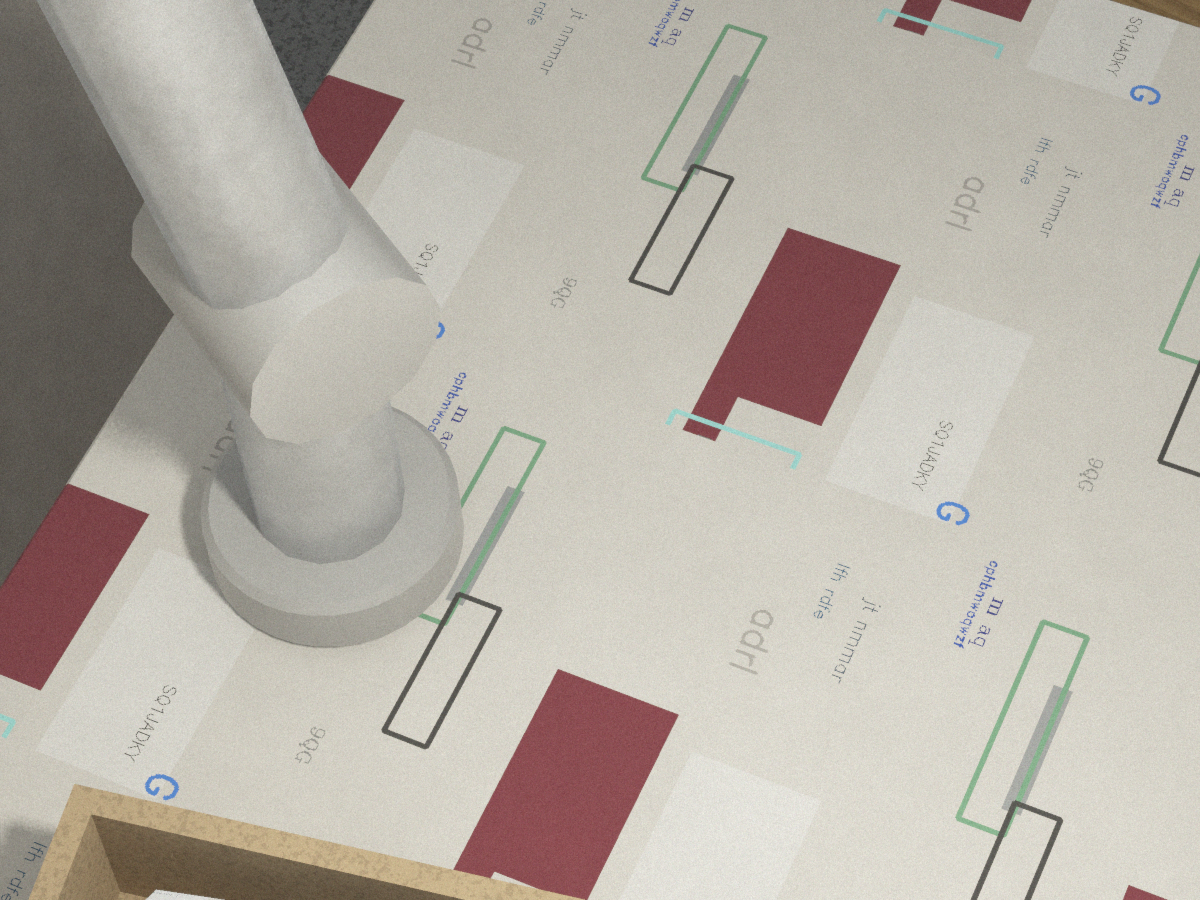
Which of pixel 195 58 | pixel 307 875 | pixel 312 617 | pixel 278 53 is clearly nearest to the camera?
pixel 195 58

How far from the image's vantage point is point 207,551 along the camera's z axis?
4.663 ft

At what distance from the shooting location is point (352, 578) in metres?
1.390

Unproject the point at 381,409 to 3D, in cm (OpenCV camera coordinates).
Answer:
(-9.1, -1.7, 133.5)

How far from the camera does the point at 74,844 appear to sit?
4.199ft

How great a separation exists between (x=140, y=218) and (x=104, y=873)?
0.272 meters

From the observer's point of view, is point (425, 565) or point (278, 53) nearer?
point (425, 565)

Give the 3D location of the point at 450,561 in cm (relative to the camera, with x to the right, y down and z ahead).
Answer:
(-6.6, 4.9, 141.5)

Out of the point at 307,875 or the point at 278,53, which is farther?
the point at 278,53

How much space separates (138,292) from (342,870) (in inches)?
35.71

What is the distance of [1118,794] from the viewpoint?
1.357m

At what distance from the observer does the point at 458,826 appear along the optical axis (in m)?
1.361

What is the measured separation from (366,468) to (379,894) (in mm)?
184

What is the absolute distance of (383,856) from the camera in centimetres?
127.2

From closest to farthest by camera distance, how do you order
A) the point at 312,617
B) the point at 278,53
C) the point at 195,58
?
the point at 195,58 < the point at 312,617 < the point at 278,53

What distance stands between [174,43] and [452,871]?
1.199 feet

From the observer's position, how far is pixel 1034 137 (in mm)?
1554

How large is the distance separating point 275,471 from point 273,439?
0.083ft

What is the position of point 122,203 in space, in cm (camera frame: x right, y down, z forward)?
(-30.5, -15.7, 204.1)

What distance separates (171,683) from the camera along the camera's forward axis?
1.405m

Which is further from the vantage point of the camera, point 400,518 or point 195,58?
point 400,518

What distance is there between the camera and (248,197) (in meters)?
1.169

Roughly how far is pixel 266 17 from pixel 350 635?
127.2 centimetres
